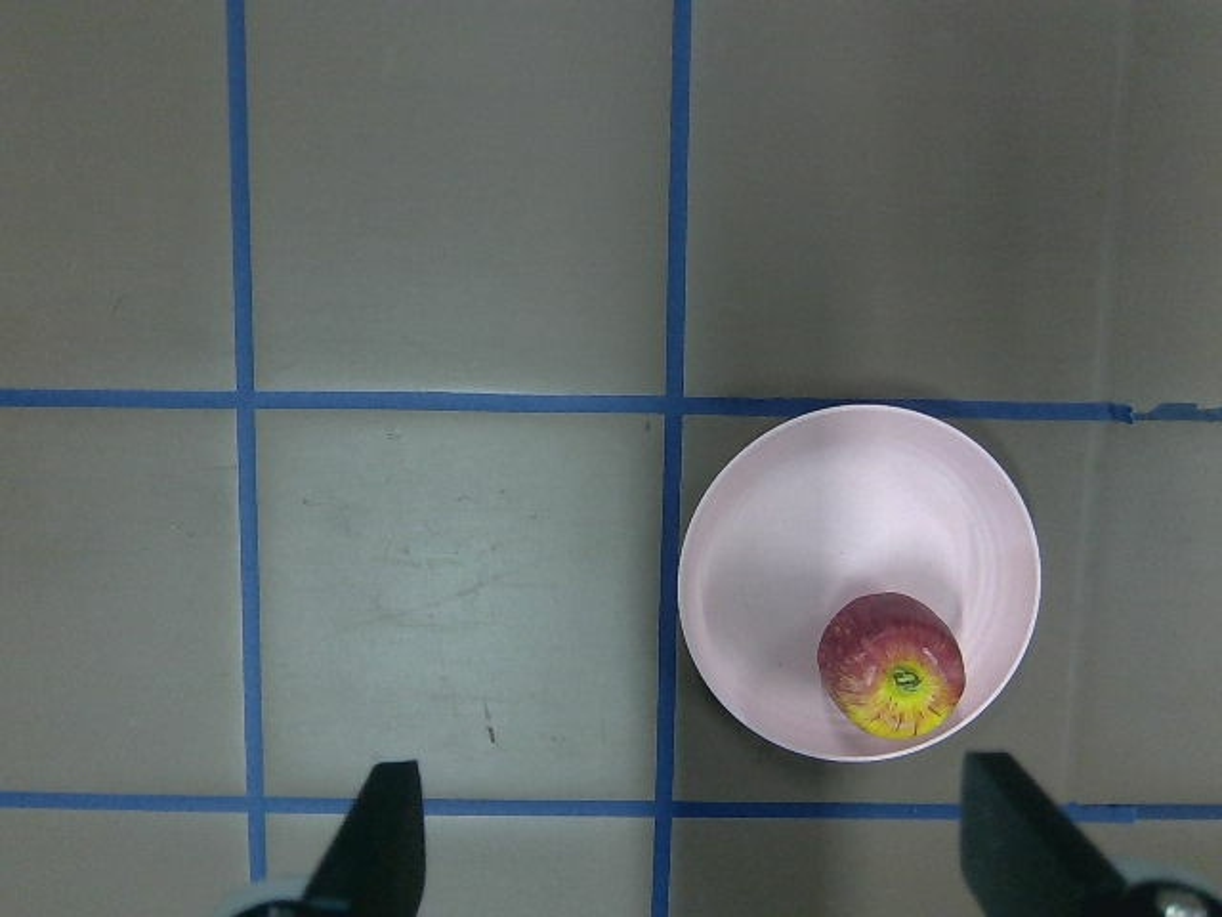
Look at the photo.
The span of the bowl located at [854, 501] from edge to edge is 19.8 cm.
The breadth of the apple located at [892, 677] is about 7.3 cm.
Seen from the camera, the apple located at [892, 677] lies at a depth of 44.3 cm.
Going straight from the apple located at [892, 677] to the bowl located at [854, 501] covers 10.4 cm.
